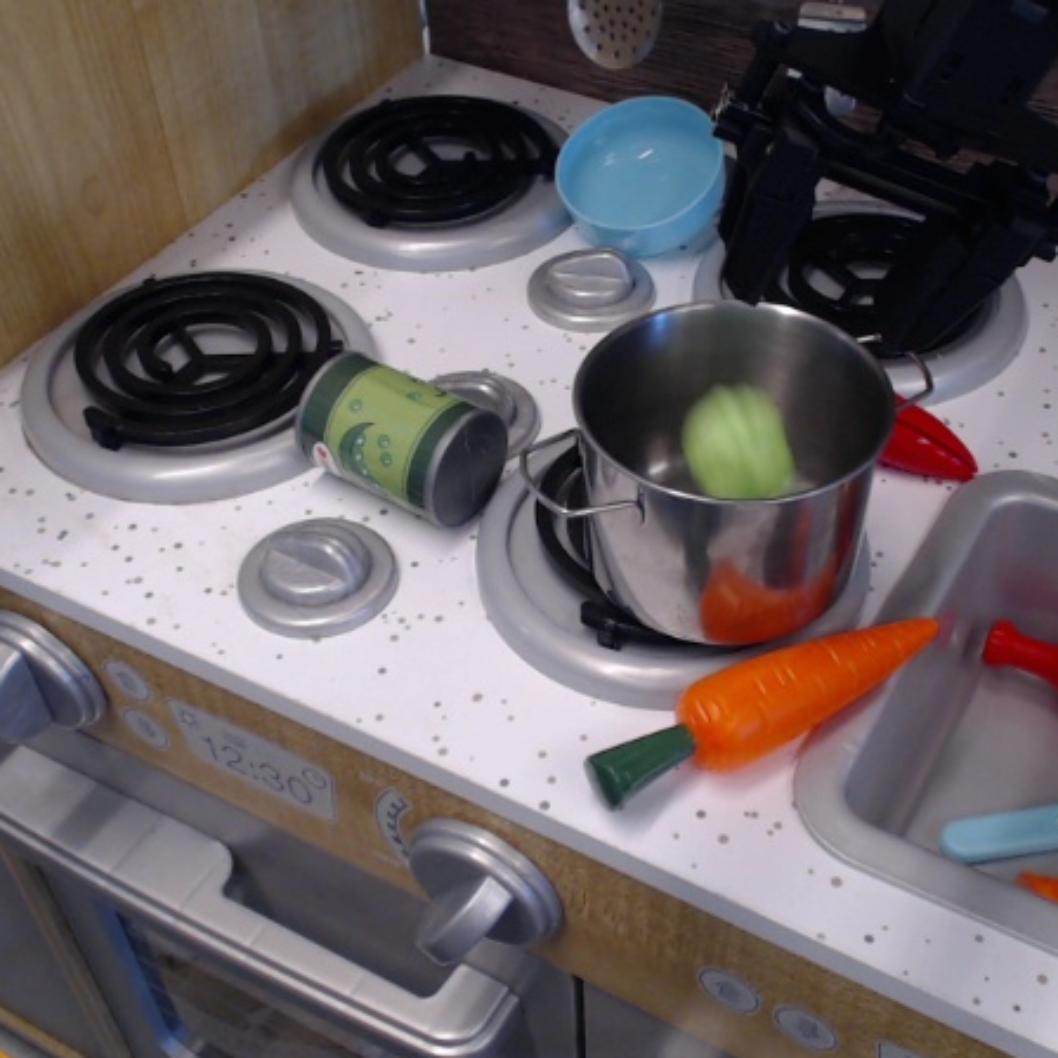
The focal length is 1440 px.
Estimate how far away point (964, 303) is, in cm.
38.3
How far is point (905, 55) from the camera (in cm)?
34.7
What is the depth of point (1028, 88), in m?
0.339
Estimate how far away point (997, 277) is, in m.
0.376
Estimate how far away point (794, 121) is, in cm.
34.7
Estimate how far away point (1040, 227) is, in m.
0.367
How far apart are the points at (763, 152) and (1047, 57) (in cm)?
6.9
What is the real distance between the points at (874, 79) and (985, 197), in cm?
4.7
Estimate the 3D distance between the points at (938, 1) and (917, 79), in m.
0.018
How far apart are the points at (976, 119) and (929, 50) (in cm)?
2.1
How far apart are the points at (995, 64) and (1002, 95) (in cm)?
0.9
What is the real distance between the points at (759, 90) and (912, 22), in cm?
4.1
